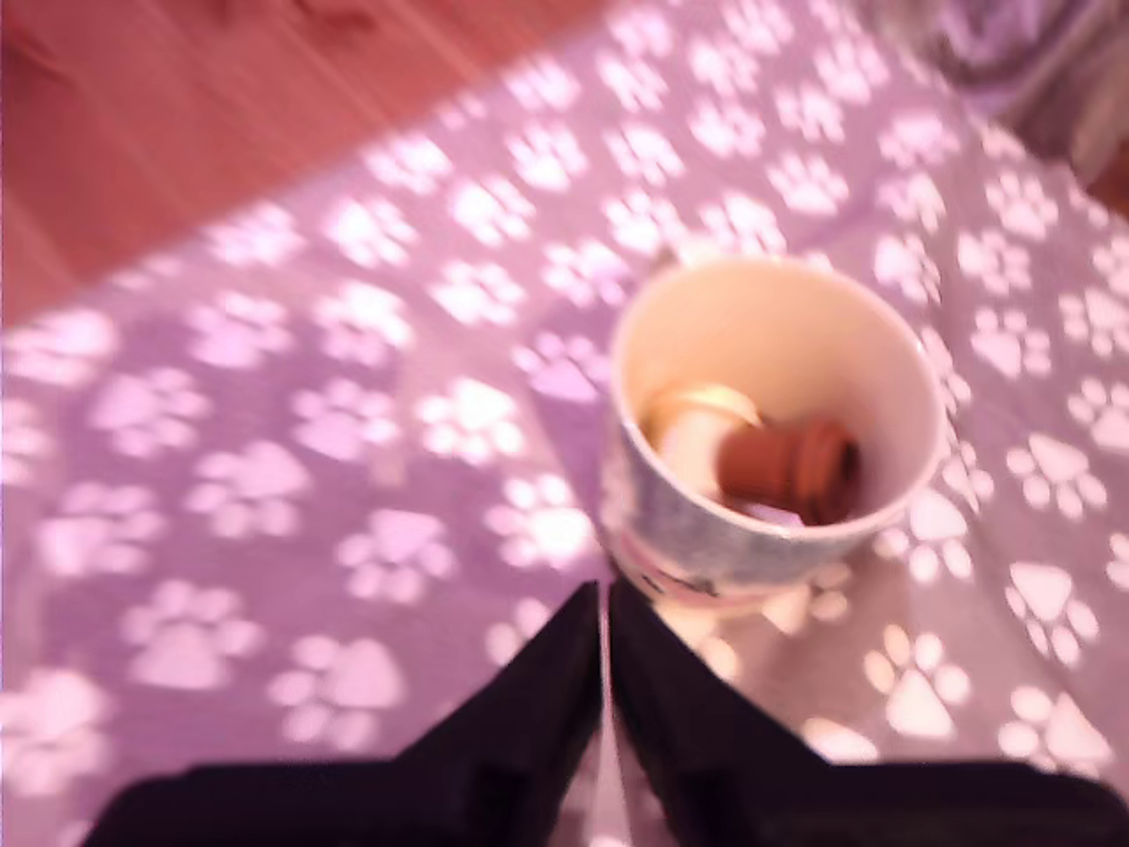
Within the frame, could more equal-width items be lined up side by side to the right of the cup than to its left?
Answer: no
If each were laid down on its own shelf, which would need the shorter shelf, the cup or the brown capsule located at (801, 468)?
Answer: the brown capsule
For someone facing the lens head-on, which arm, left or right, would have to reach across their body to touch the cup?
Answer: right
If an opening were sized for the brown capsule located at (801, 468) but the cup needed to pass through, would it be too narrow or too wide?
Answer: too narrow
